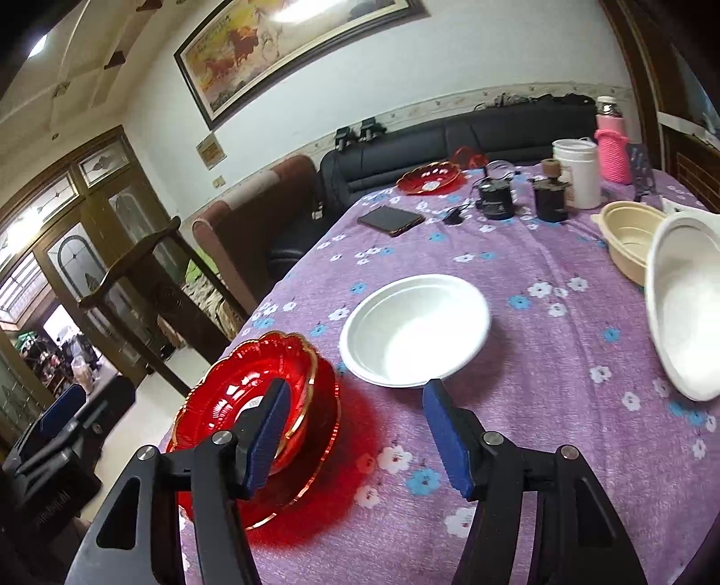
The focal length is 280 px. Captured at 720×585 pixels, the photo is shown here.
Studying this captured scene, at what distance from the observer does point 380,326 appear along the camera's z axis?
27.7 cm

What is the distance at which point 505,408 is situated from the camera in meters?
0.180

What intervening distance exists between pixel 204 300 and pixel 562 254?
2042 mm

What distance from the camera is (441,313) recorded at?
262mm

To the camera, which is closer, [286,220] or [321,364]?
[321,364]

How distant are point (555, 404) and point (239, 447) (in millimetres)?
210

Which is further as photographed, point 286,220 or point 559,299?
point 286,220

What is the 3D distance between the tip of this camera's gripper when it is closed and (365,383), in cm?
13.1

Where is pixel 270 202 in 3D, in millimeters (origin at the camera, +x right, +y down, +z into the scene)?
(-486, -613, 1441)

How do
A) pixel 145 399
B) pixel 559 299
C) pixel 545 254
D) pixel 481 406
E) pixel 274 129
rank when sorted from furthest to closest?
pixel 145 399 → pixel 274 129 → pixel 545 254 → pixel 559 299 → pixel 481 406

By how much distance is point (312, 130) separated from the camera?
63.52 inches

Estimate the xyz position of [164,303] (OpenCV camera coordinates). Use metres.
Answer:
(-0.561, -0.018, 0.675)

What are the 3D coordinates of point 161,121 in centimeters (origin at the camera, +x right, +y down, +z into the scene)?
(-197.1, -192.4, 178.1)

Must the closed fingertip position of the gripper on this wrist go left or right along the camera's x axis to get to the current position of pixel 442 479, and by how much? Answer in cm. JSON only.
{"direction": "right", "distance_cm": 6.0}

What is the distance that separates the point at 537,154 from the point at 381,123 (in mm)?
953

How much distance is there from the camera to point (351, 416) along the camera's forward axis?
232 millimetres

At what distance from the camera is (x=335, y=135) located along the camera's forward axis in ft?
5.226

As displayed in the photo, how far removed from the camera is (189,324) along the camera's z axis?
723 millimetres

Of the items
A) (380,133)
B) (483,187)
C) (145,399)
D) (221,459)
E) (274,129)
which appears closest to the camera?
(221,459)

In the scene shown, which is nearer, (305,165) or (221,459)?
(221,459)

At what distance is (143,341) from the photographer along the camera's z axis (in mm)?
2393

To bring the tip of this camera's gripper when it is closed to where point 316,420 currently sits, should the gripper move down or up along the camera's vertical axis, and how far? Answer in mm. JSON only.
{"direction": "down", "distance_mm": 41}

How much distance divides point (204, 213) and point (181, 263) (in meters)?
2.119

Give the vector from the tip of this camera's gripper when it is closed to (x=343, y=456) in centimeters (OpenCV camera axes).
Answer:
(-1.1, 8.3, 7.4)

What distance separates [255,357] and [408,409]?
0.507 ft

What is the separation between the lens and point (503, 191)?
1.178 feet

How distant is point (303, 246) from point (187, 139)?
1.939m
